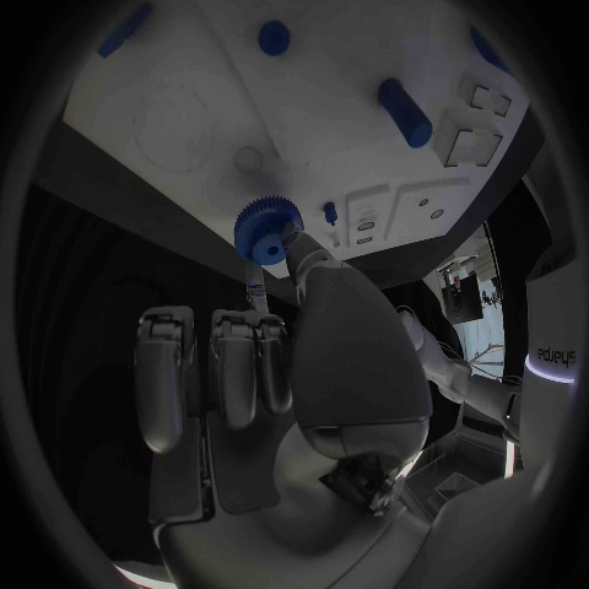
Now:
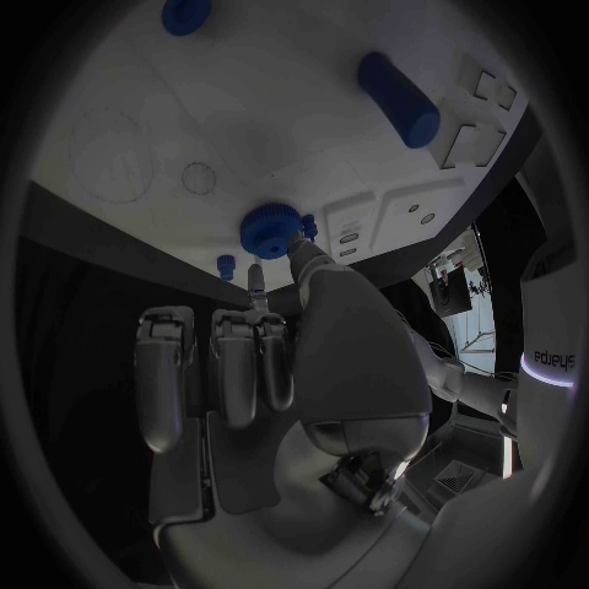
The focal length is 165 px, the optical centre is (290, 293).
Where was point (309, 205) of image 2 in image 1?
[334, 192]
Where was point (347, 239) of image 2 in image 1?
[365, 227]
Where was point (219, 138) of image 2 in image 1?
[275, 129]
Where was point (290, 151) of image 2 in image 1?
[325, 146]
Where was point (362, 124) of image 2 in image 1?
[379, 129]
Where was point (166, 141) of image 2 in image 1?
[228, 125]
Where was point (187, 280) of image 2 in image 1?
[216, 256]
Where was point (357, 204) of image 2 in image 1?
[374, 194]
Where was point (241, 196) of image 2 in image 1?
[280, 179]
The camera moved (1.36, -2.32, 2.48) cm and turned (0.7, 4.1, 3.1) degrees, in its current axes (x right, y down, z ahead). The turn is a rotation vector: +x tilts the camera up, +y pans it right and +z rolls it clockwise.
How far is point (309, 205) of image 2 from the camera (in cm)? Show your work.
Match in image 1: (334, 192)
Lens distortion: too large to triangulate
Estimated depth ≈ 14.2 cm
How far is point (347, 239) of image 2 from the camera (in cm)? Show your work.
Match in image 1: (365, 227)
Lens distortion: too large to triangulate
Estimated depth ≈ 19.7 cm
